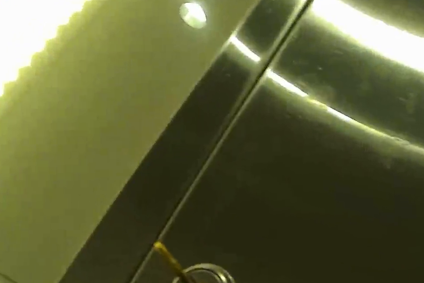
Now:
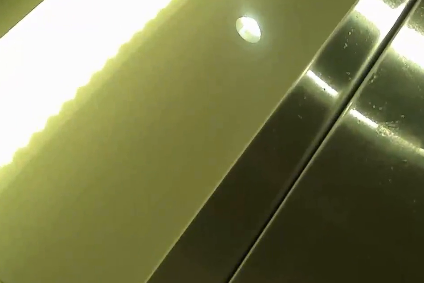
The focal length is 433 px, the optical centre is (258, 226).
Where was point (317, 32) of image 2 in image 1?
[243, 1]
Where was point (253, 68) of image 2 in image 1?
[190, 39]
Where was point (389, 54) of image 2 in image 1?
[308, 18]
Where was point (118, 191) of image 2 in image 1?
[62, 157]
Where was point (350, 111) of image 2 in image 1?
[270, 74]
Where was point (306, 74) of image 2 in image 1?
[231, 40]
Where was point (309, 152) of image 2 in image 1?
[236, 109]
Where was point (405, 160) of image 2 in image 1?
[321, 111]
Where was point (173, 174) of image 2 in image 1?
[113, 138]
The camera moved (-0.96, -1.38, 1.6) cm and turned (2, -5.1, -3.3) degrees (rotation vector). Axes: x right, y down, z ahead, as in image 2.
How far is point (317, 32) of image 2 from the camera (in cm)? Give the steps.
Match in image 1: (243, 1)
Lens distortion: too large to triangulate
Depth ≈ 20.2 cm
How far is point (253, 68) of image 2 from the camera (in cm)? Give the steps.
Match in image 1: (190, 39)
Lens distortion: too large to triangulate
Depth ≈ 19.9 cm
